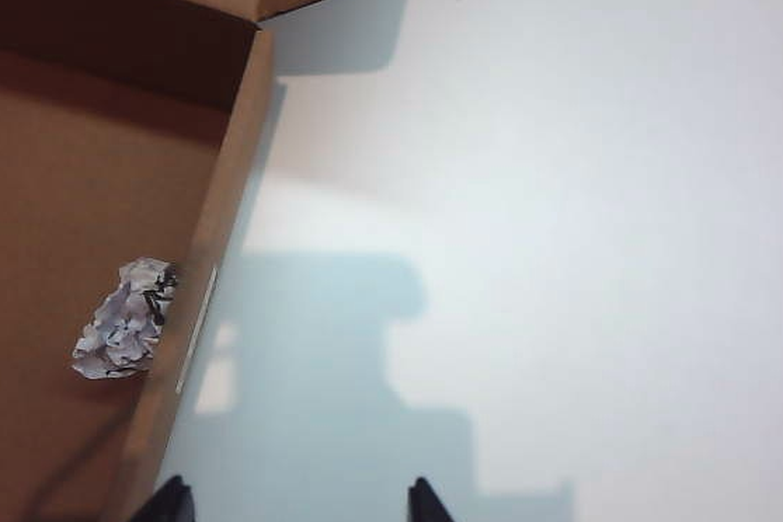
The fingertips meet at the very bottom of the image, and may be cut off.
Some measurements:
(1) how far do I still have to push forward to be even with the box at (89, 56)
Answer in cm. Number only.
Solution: 18.7
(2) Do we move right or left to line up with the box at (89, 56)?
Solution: left
